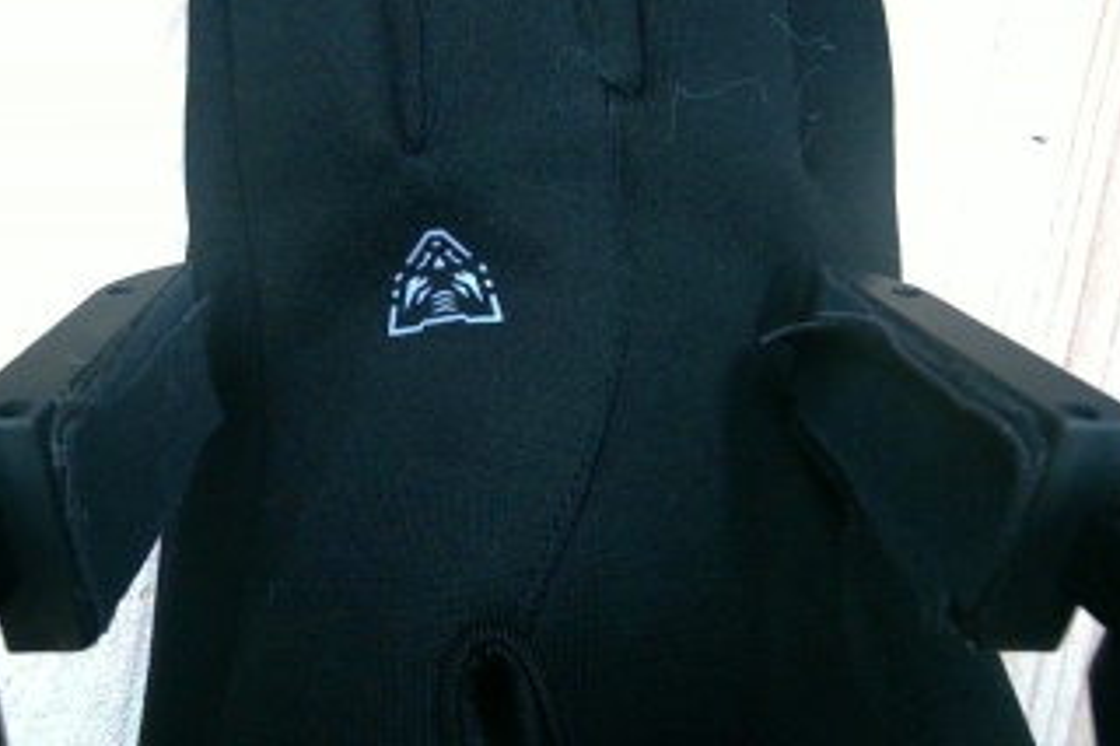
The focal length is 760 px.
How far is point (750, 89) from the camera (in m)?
0.116
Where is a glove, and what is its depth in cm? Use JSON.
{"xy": [477, 344], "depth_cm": 10.2}
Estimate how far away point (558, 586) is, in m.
0.090
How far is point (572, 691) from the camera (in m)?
0.086
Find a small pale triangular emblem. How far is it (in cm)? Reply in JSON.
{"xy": [442, 285], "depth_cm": 10.5}
